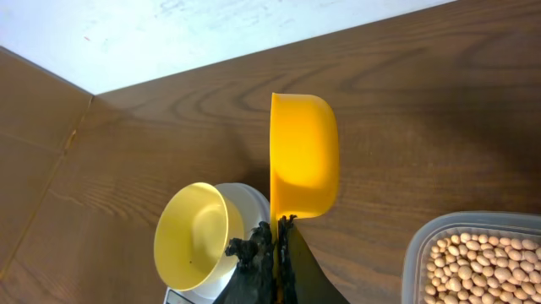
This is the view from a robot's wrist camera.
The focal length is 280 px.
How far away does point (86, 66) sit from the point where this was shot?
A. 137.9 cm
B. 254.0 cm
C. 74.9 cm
C. 74.9 cm

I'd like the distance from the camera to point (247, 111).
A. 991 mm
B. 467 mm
B. 467 mm

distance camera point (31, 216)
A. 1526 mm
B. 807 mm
B. 807 mm

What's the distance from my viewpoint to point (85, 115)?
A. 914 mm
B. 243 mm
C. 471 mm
A. 914 mm

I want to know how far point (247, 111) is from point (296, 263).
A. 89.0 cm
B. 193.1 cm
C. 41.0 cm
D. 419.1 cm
C. 41.0 cm

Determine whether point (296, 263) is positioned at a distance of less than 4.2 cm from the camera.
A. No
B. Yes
A. No

